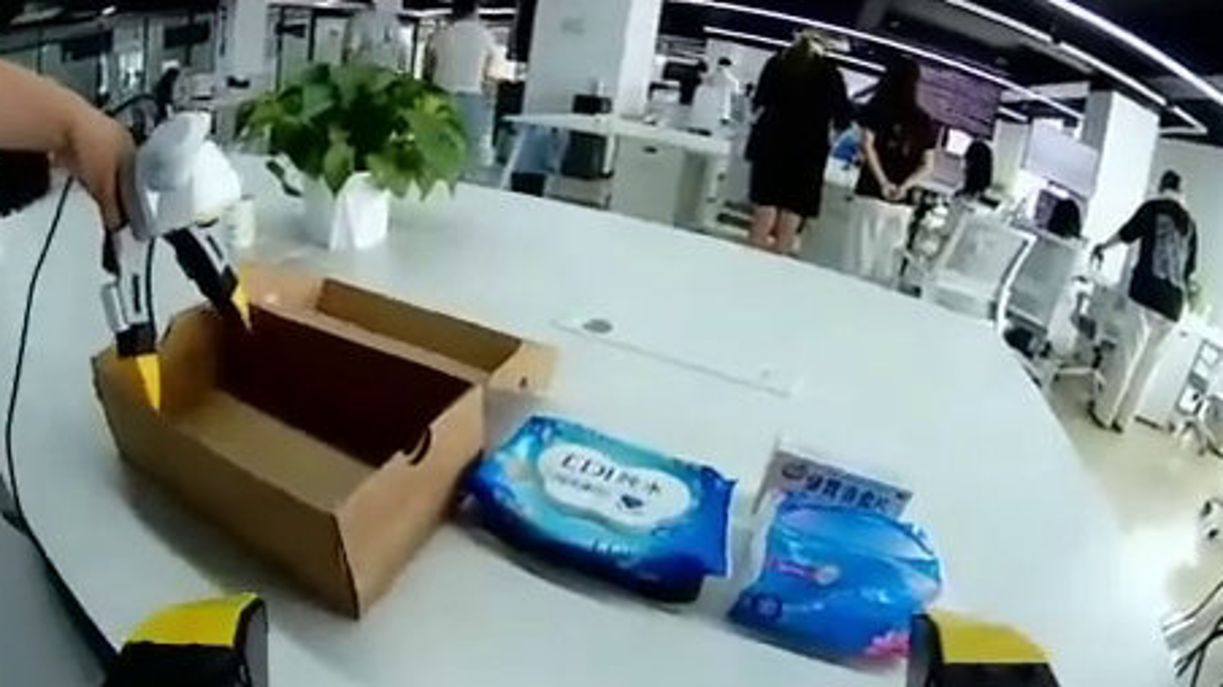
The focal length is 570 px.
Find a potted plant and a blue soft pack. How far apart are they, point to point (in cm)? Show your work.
Potted plant: at (369, 133), depth ≈ 75.9 cm
Blue soft pack: at (634, 515), depth ≈ 36.4 cm
Offset across the image ≈ 55.0 cm
Depth offset = 75.9 − 36.4 = 39.5 cm
Distance = √(offset across the image² + depth offset²) = √(55.0² + 39.5²) = 67.7 cm
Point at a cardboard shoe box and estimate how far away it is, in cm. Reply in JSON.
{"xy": [323, 431], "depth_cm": 44.4}
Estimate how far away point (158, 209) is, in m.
0.286
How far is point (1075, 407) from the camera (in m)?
2.782
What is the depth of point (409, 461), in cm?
31.4
